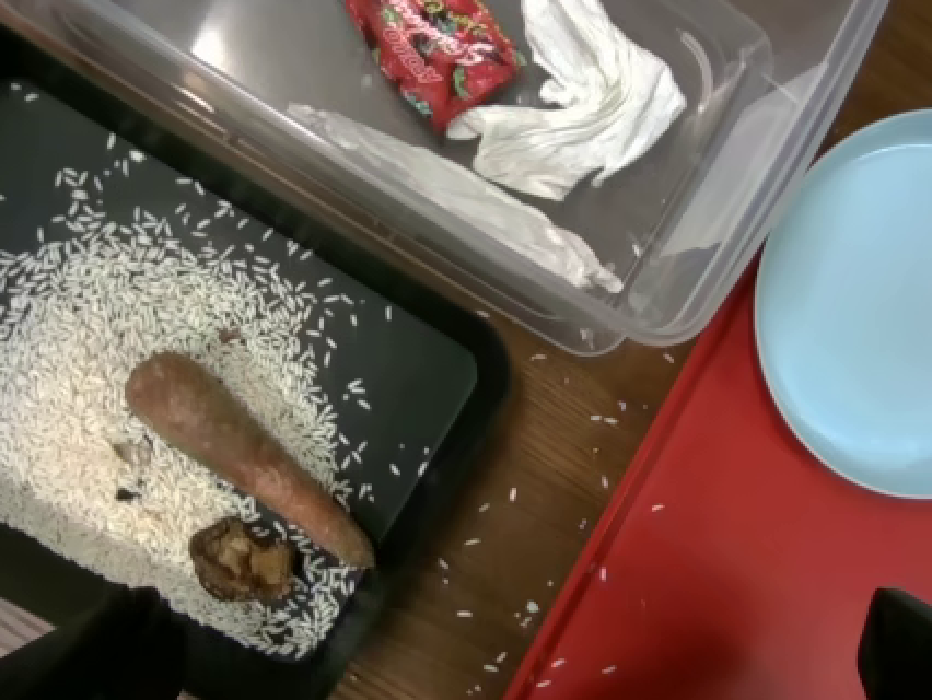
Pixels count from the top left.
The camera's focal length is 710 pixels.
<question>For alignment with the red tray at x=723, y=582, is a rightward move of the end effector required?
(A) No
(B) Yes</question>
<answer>(B)</answer>
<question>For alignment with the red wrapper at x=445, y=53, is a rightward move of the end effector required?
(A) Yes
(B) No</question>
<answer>(B)</answer>
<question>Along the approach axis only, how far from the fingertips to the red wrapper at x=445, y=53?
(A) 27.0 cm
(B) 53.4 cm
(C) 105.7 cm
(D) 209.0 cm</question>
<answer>(A)</answer>
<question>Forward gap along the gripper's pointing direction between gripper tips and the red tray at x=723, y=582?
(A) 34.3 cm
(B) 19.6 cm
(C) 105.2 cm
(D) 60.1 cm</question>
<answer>(B)</answer>
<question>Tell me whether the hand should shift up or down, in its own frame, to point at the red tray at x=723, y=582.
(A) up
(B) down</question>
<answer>(B)</answer>
